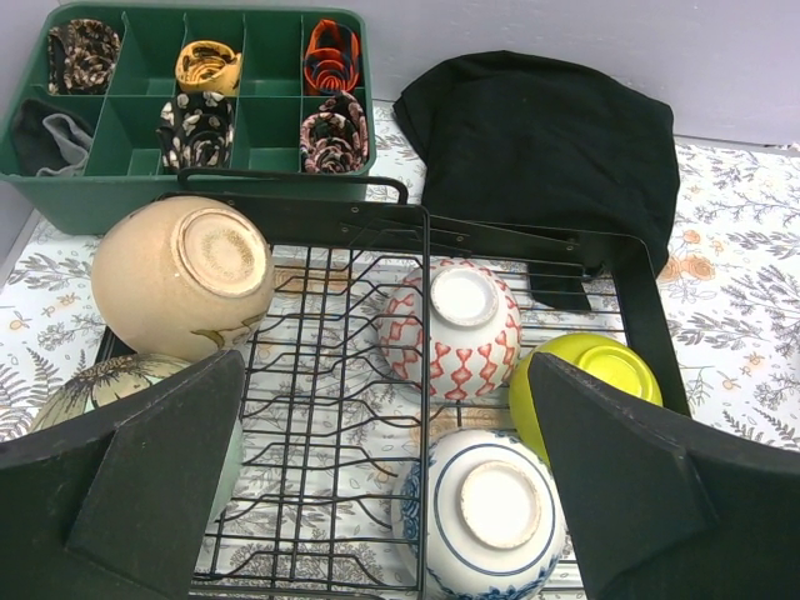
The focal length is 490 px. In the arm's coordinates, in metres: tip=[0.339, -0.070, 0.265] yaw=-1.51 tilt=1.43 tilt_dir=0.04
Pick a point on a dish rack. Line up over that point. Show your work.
Dish rack: at (331, 421)
Going straight down, the gripper lands at: (353, 500)
Offset right in the image ~ -0.018 m
Offset up in the image ~ 0.058 m
Image right, in the arm's axes = (cos(yaw), sin(yaw)) = (cos(-1.51), sin(-1.51)) = (0.061, -0.998)
Image up, in the arm's axes = (-sin(yaw), cos(yaw)) = (0.998, 0.061)
Move = offset right * image right + offset up * image up = -0.018 * (0.061, -0.998) + 0.058 * (0.998, 0.061) = (0.057, 0.022) m
New position = tip + move = (0.339, -0.070) + (0.057, 0.022) = (0.396, -0.048) m
Distance to move = sqrt(0.057**2 + 0.022**2) = 0.061 m
Lined up before moving (within 0.02 m)? 0.061 >= 0.02, so no
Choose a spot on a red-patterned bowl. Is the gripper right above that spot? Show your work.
Red-patterned bowl: at (476, 325)
Going straight down, the gripper lands at: (353, 500)
Offset right in the image ~ 0.079 m
Offset up in the image ~ 0.105 m
Image right, in the arm's axes = (cos(yaw), sin(yaw)) = (cos(-1.51), sin(-1.51)) = (0.061, -0.998)
Image up, in the arm's axes = (-sin(yaw), cos(yaw)) = (0.998, 0.061)
Move = offset right * image right + offset up * image up = 0.079 * (0.061, -0.998) + 0.105 * (0.998, 0.061) = (0.110, -0.072) m
New position = tip + move = (0.339, -0.070) + (0.110, -0.072) = (0.449, -0.142) m
Distance to move = sqrt(0.110**2 + (-0.072)**2) = 0.131 m
Lined up (within 0.02 m)? 0.131 >= 0.02, so no
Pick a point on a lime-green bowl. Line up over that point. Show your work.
Lime-green bowl: at (606, 359)
Going straight down, the gripper lands at: (353, 500)
Offset right in the image ~ 0.166 m
Offset up in the image ~ 0.080 m
Image right, in the arm's axes = (cos(yaw), sin(yaw)) = (cos(-1.51), sin(-1.51)) = (0.061, -0.998)
Image up, in the arm's axes = (-sin(yaw), cos(yaw)) = (0.998, 0.061)
Move = offset right * image right + offset up * image up = 0.166 * (0.061, -0.998) + 0.080 * (0.998, 0.061) = (0.090, -0.161) m
New position = tip + move = (0.339, -0.070) + (0.090, -0.161) = (0.429, -0.231) m
Distance to move = sqrt(0.090**2 + (-0.161)**2) = 0.184 m
Lined up before moving (within 0.02 m)? 0.184 >= 0.02, so no
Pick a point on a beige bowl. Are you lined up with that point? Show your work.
Beige bowl: at (181, 271)
Going straight down, the gripper lands at: (353, 500)
Offset right in the image ~ -0.108 m
Offset up in the image ~ 0.100 m
Image right, in the arm's axes = (cos(yaw), sin(yaw)) = (cos(-1.51), sin(-1.51)) = (0.061, -0.998)
Image up, in the arm's axes = (-sin(yaw), cos(yaw)) = (0.998, 0.061)
Move = offset right * image right + offset up * image up = -0.108 * (0.061, -0.998) + 0.100 * (0.998, 0.061) = (0.093, 0.114) m
New position = tip + move = (0.339, -0.070) + (0.093, 0.114) = (0.432, 0.044) m
Distance to move = sqrt(0.093**2 + 0.114**2) = 0.147 m
Lined up (within 0.02 m)? 0.147 >= 0.02, so no
